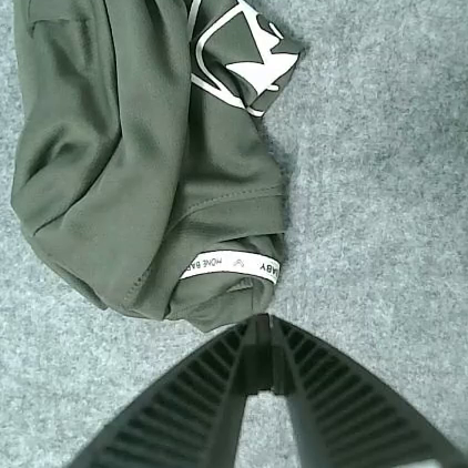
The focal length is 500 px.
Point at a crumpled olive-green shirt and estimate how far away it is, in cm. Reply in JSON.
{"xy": [136, 154], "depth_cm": 21.2}
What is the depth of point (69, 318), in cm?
27.3
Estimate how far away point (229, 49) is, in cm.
22.0
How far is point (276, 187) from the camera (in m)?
0.233
